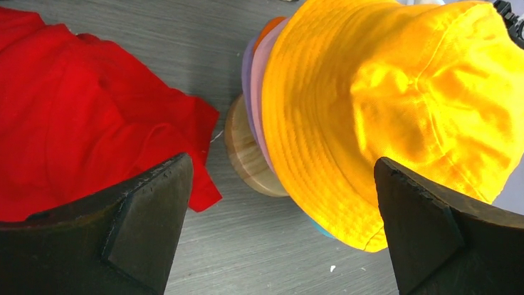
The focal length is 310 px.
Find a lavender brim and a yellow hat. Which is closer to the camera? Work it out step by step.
Lavender brim: at (247, 77), depth ≈ 29.0 cm
Yellow hat: at (398, 95), depth ≈ 19.1 cm
Comparison: 19.1 < 29.0
Closer to the camera: yellow hat
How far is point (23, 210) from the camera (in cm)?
21.0
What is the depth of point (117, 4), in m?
0.335
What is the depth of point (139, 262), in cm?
9.5
